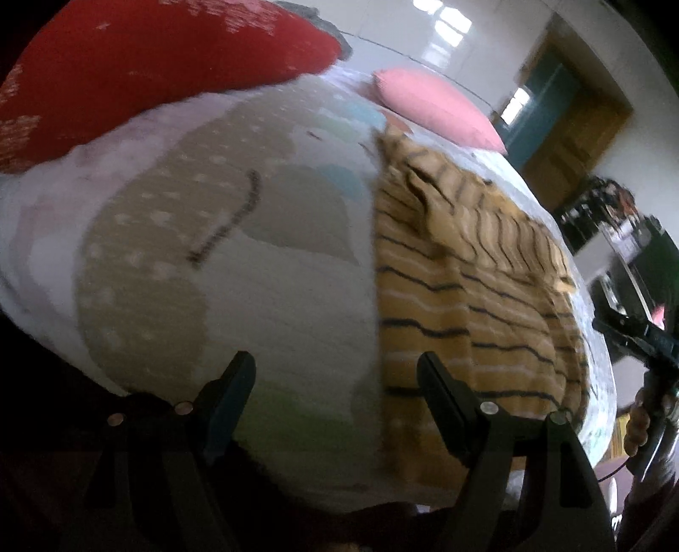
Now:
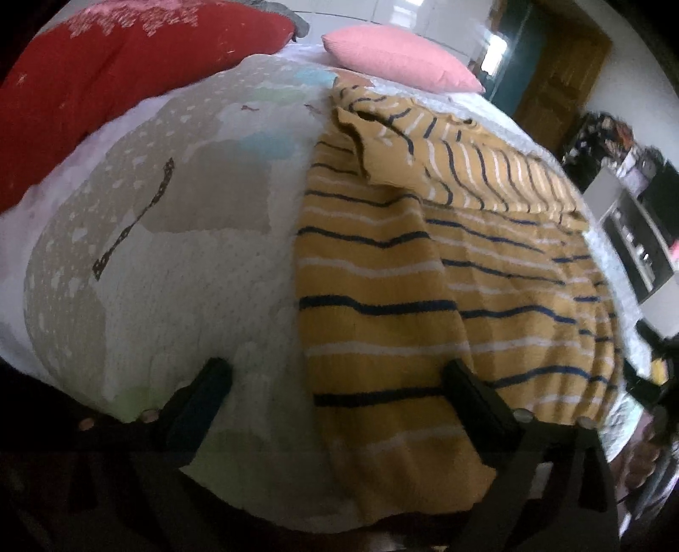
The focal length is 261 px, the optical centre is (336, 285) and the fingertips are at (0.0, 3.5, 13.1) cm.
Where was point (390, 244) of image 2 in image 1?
[438, 289]
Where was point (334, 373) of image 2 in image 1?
[405, 372]
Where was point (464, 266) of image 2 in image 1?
[482, 312]
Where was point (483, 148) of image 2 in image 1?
[502, 216]
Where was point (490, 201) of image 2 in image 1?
[501, 262]
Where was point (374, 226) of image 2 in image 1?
[428, 274]
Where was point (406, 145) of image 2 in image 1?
[449, 208]
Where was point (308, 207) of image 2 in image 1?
[384, 249]
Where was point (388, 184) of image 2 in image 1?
[441, 244]
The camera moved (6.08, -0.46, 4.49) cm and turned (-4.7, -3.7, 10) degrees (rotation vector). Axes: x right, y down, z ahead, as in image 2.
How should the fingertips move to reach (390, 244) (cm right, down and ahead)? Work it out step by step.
In image 1: (438, 289)
Lens distortion: too large to triangulate
Depth ≈ 14.3 cm
Right of the camera = (x - centre x) * depth / focal length = (390 - 336) * 14.3 / 261 = 3.0 cm
Down from the camera = (y - centre y) * depth / focal length = (244 - 285) * 14.3 / 261 = -2.2 cm
Offset = (right, down, depth) - fingertips = (3.0, -2.2, 14.3) - (0.0, 3.5, 13.1) = (3.0, -5.7, 1.2) cm
Would closing now pinch that exact spot? no
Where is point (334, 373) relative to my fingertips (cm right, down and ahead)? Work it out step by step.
In image 1: (405, 372)
Lens distortion: too large to triangulate
Depth ≈ 10.3 cm
Right of the camera = (x - centre x) * depth / focal length = (334 - 336) * 10.3 / 261 = -0.1 cm
Down from the camera = (y - centre y) * depth / focal length = (373 - 285) * 10.3 / 261 = 3.5 cm
Offset = (right, down, depth) - fingertips = (-0.1, 3.5, 10.3) - (0.0, 3.5, 13.1) = (-0.1, 0.0, -2.8) cm
Would closing now pinch that exact spot? maybe
